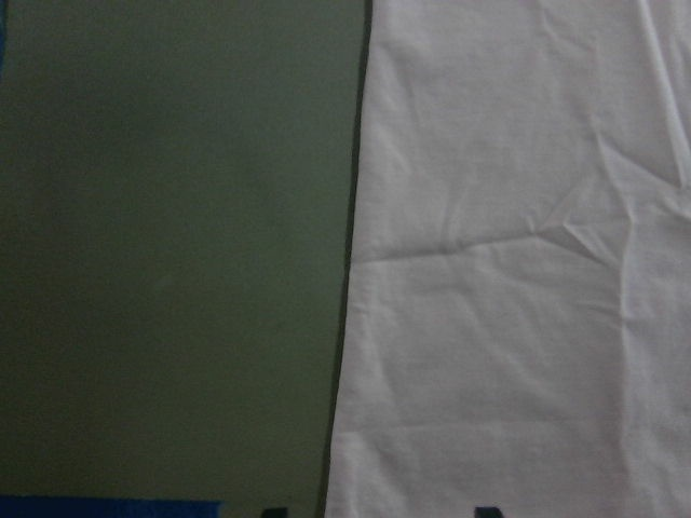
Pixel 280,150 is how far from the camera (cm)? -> approximately 18.3 centimeters
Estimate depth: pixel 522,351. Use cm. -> approximately 18.6 centimeters
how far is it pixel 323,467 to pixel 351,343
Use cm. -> approximately 4.4 centimeters
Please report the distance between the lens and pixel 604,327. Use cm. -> approximately 19.0 centimeters
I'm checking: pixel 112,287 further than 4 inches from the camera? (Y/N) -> Y
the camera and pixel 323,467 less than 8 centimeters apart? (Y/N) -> N
